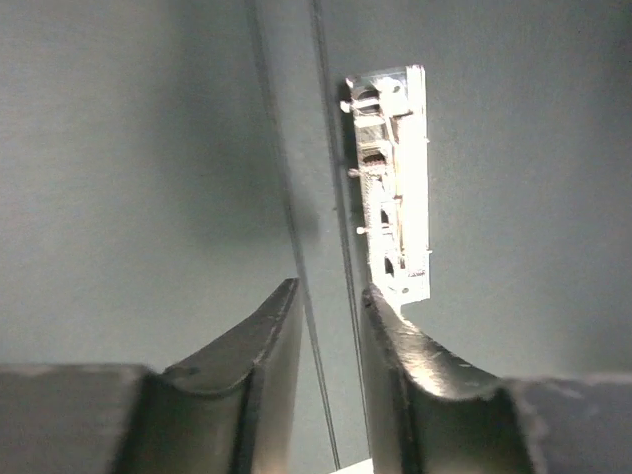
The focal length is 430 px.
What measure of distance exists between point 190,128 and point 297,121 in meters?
0.038

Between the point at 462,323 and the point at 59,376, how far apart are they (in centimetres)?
20.8

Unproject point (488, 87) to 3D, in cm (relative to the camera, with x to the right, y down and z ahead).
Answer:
(6.7, -5.8, 16.6)

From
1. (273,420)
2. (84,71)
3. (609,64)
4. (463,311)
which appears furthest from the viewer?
(463,311)

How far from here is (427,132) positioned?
169 millimetres

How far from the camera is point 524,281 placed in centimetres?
21.2

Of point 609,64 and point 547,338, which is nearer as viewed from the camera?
point 609,64

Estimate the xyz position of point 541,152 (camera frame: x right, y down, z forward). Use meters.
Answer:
(0.097, -0.036, 0.183)

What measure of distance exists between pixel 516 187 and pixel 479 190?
0.059ft

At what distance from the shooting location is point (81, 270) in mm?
170

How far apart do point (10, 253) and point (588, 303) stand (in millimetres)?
270

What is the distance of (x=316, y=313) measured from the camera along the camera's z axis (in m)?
0.198

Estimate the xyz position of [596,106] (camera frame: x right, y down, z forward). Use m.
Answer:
(0.119, -0.055, 0.178)

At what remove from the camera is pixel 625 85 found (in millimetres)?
176

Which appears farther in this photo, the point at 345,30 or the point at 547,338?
the point at 547,338

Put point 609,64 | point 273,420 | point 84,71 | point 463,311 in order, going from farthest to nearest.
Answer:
1. point 463,311
2. point 609,64
3. point 84,71
4. point 273,420

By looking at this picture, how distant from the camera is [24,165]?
150 mm

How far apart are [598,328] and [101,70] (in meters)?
0.270

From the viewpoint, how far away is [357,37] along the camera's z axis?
0.150 m

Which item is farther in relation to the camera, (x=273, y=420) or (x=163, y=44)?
(x=163, y=44)

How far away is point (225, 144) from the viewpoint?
0.520 ft

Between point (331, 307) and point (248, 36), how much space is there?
0.117 m

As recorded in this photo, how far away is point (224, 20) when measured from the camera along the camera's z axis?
5.56 inches
